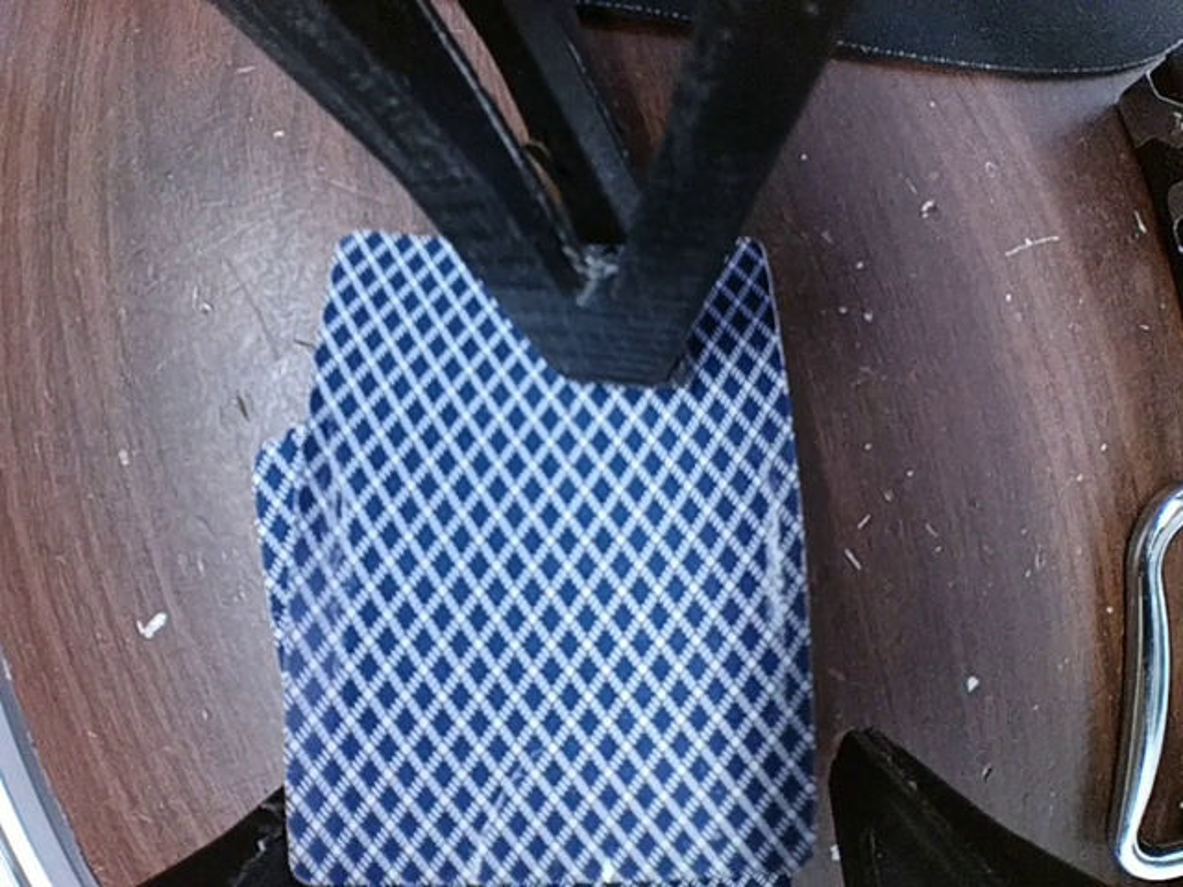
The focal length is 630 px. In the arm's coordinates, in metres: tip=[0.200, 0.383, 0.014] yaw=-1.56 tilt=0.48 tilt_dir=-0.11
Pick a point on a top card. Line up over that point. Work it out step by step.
Top card: at (557, 592)
Where the gripper would land: (610, 775)
Gap right in the picture ≈ -0.008 m
Gap up in the picture ≈ 0.036 m
Picture right, in the arm's axes = (cos(yaw), sin(yaw)) = (cos(-1.56), sin(-1.56)) = (0.011, -1.000)
Picture up, in the arm's axes = (-sin(yaw), cos(yaw)) = (1.000, 0.011)
Move = gap right * picture right + gap up * picture up = -0.008 * (0.011, -1.000) + 0.036 * (1.000, 0.011) = (0.036, 0.008) m
New position = tip + move = (0.200, 0.383) + (0.036, 0.008) = (0.236, 0.391) m
Length of the move = sqrt(0.036^2 + 0.008^2) = 0.037 m
Lined up before moving (within 0.02 m)? 0.037 >= 0.02, so no
